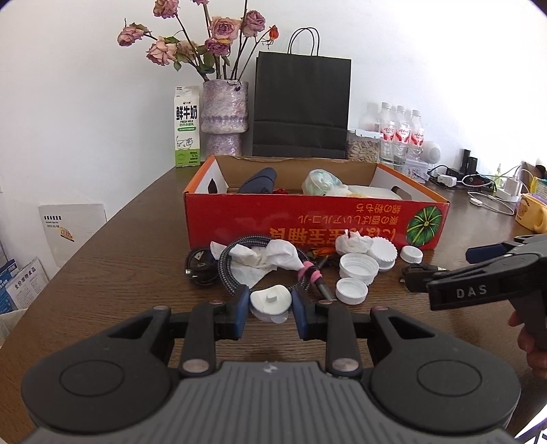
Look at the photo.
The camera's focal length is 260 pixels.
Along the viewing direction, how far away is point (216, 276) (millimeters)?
It's about 231mm away.
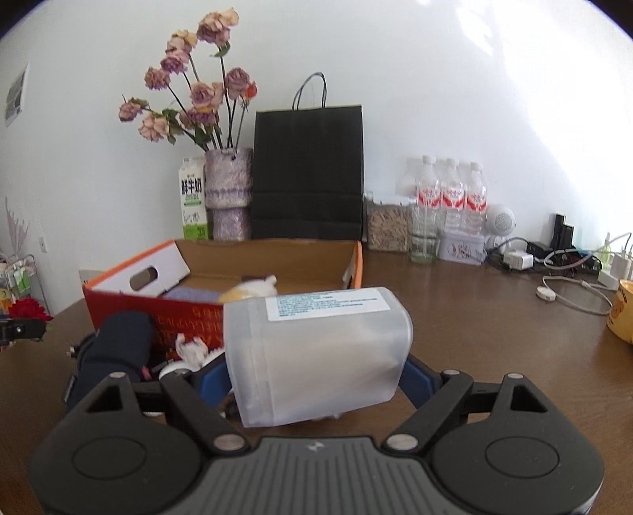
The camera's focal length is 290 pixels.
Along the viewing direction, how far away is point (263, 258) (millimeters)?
It's about 475mm away.
